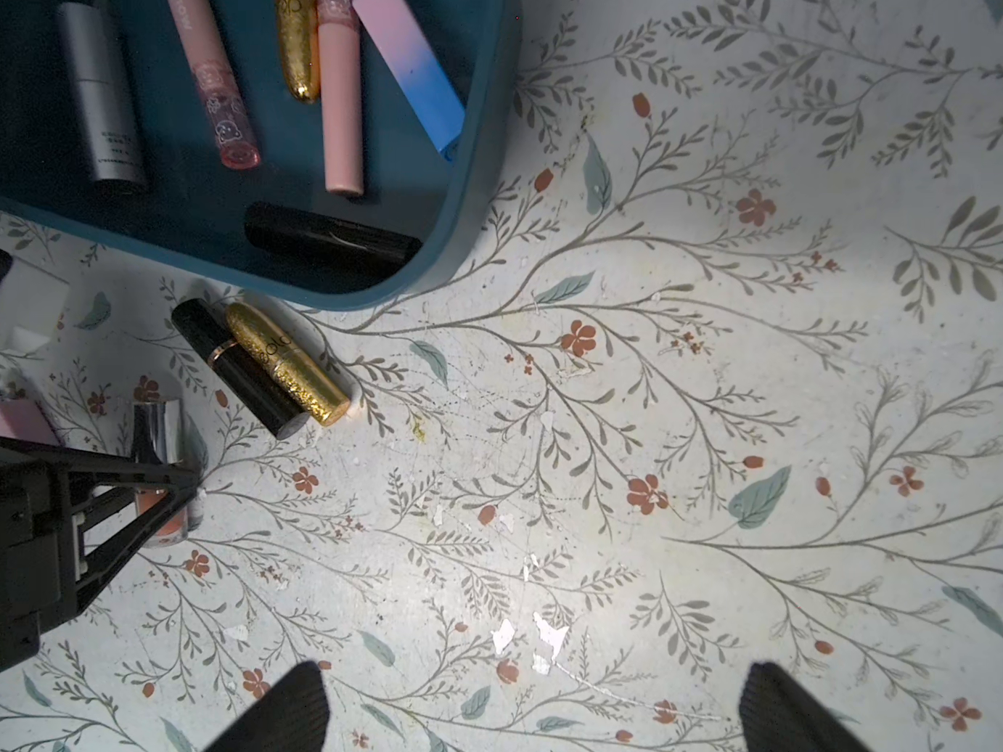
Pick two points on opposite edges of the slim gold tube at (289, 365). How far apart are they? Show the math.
Actual span ≈ 7.4 cm
Edge pixels: (229, 304), (340, 416)
Apparent span = sqrt((340 - 229)^2 + (416 - 304)^2) = 158 px
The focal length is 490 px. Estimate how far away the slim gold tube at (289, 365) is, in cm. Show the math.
Depth = focal length * actual span / apparent span = 490 * 7.4 / 158 = 22.9 cm
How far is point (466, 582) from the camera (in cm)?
25.5
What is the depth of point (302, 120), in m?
0.234
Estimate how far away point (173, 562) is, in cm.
28.6
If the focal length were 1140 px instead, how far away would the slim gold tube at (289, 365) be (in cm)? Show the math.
Depth = focal length * actual span / apparent span = 1140 * 7.4 / 158 = 53.4 cm
